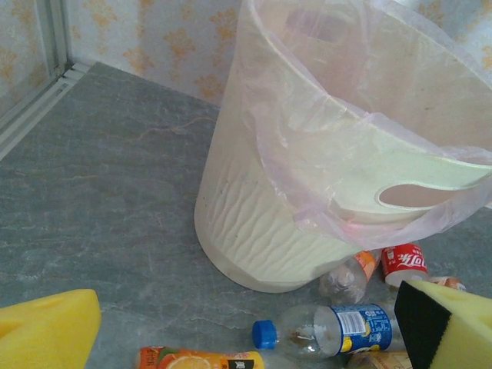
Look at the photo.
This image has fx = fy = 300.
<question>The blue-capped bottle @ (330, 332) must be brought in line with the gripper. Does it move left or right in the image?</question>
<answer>left</answer>
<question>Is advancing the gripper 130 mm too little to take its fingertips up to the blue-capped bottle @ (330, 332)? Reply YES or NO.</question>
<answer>YES</answer>
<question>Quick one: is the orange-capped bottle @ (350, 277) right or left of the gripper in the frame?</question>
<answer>right</answer>
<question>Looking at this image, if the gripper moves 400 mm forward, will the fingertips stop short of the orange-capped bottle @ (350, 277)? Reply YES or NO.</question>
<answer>NO</answer>
